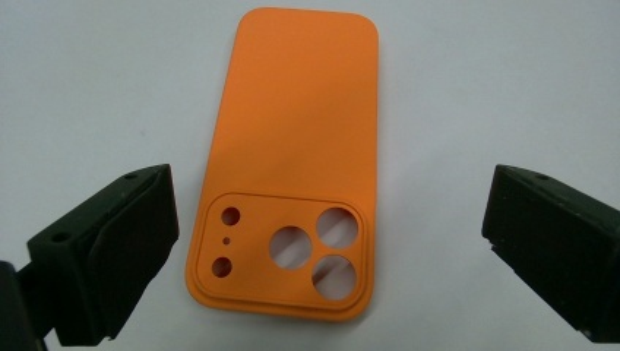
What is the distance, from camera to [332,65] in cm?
16.1

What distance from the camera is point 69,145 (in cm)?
15.7

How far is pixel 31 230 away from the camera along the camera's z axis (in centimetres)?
14.2

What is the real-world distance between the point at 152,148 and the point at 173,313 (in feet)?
0.257

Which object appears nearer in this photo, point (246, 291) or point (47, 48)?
point (246, 291)

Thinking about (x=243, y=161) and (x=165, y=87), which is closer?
(x=243, y=161)

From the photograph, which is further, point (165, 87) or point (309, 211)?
point (165, 87)

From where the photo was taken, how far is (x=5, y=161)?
6.03 inches

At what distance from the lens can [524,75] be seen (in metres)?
0.175

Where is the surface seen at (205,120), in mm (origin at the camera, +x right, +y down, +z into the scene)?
(-54, -28, 163)

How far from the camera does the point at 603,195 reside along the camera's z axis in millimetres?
151

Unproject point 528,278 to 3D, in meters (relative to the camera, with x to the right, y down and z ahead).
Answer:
(0.046, 0.022, 0.066)

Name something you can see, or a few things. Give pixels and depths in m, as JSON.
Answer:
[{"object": "case", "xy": [300, 125], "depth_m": 0.149}]

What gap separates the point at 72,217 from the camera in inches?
2.47

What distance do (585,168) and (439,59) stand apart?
0.092 metres

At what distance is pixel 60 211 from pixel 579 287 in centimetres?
18.5

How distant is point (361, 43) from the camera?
16.7 centimetres

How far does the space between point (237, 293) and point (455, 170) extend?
0.114 metres
